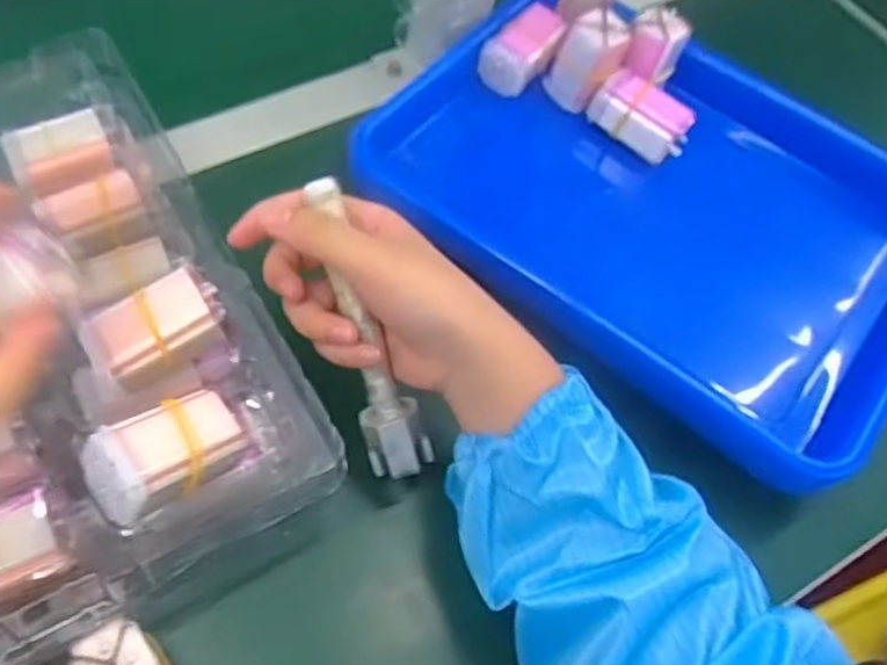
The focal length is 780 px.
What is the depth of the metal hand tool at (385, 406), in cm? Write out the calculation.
Edges: (319, 178), (406, 479)
Actual span parallel to the image plane: about 15.2 cm
Apparent span = sqrt((406 - 319)^2 + (479 - 178)^2) = 313 px
Distance from the camera = focal length * actual span / apparent span = 780 * 15.2 / 313 = 37.9 cm
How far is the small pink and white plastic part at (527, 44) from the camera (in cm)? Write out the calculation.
Edges: (486, 85), (558, 13)
Actual span parallel to the image plane: about 6.9 cm
Apparent span = sqrt((558 - 486)^2 + (85 - 13)^2) = 102 px
Distance from the camera = focal length * actual span / apparent span = 780 * 6.9 / 102 = 52.8 cm
